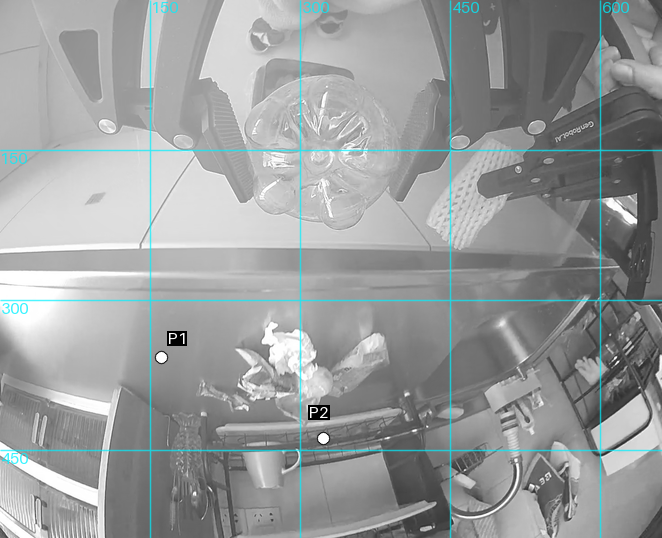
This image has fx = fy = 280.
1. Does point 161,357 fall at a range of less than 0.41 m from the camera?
yes
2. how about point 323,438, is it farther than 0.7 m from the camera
no
